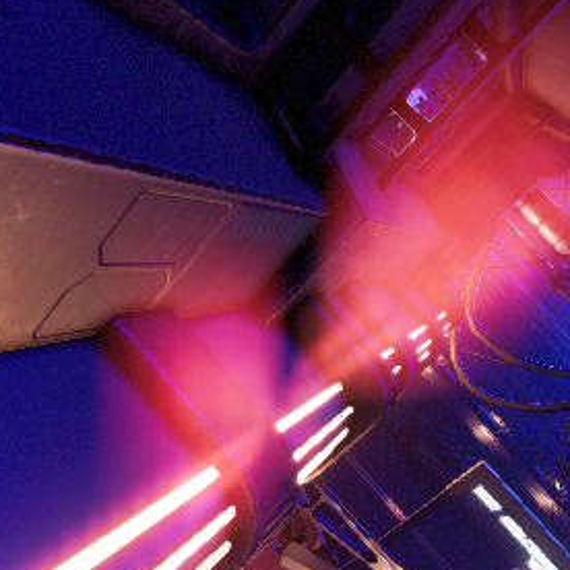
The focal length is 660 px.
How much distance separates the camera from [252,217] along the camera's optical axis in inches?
100

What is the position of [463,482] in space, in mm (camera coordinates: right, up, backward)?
(3749, -4186, -13406)

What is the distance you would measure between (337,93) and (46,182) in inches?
88.7

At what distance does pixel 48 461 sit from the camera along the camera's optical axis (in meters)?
1.63

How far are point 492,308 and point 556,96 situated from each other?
111 feet

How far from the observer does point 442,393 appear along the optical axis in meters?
36.8

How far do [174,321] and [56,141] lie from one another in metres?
1.21

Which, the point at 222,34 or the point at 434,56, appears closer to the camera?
the point at 222,34

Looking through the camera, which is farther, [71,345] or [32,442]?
[71,345]

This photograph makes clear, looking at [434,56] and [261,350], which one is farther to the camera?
[434,56]

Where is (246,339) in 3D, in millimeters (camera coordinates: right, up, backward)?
(-188, -285, -3195)

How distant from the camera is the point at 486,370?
32583 mm

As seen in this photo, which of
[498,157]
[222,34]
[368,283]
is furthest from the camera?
[498,157]

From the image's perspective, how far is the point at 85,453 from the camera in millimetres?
1757

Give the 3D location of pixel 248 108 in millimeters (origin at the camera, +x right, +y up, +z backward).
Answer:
(-152, 679, -2884)

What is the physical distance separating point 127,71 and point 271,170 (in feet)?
2.91

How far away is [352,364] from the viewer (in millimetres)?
3609

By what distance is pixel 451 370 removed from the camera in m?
36.9

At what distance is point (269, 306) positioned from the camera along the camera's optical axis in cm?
349

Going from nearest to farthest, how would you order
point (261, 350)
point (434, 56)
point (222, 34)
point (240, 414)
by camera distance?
1. point (240, 414)
2. point (222, 34)
3. point (261, 350)
4. point (434, 56)

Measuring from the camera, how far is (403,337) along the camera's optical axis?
5.26 meters

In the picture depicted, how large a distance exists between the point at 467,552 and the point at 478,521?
3953 millimetres

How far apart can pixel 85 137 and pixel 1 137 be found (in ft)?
0.94
